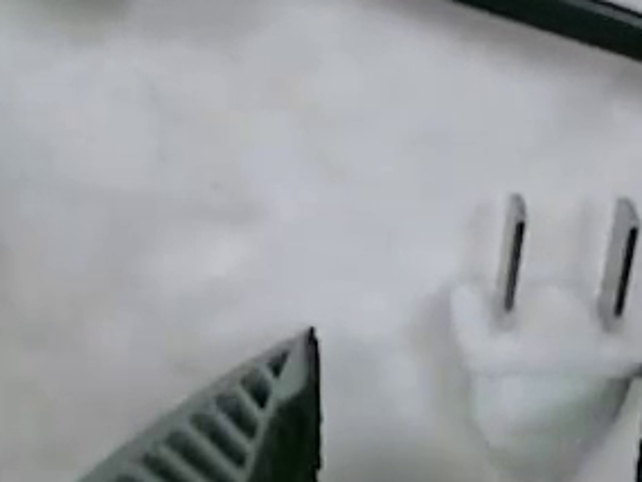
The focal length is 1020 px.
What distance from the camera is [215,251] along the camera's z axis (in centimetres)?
12.9

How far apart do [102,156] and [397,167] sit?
0.036m

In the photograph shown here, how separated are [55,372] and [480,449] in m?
0.059

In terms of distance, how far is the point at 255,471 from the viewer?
0.346ft

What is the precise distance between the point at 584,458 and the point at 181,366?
56 mm

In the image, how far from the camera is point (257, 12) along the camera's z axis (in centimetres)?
11.3

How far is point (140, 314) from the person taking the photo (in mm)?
134

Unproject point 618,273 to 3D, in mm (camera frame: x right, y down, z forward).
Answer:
(38, 4, 129)

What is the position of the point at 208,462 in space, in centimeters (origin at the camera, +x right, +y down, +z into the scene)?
(-1.1, 2.2, 10.6)

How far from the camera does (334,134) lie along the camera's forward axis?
0.119 metres

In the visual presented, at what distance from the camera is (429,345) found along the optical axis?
134mm

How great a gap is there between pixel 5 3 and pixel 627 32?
7.0 centimetres

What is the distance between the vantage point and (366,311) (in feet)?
0.434

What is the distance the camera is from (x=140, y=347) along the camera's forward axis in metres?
0.137

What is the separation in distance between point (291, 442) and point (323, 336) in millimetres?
22

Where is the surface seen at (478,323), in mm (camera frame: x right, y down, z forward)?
(20, 10, 129)

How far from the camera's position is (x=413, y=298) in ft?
0.430
